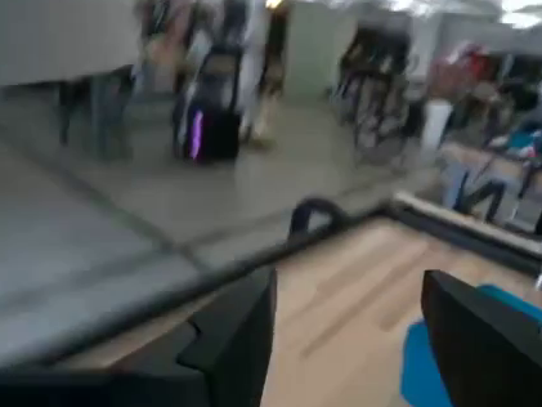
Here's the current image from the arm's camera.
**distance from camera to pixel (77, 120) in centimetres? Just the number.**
361

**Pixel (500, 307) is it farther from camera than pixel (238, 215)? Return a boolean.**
False

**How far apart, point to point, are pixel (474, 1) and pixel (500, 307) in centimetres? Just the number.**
473

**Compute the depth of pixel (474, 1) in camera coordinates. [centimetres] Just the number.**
390

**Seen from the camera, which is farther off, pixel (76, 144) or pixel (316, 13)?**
pixel (316, 13)

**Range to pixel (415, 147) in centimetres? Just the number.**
447

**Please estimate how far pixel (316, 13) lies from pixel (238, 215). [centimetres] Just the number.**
288

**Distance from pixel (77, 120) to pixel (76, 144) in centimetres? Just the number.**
22

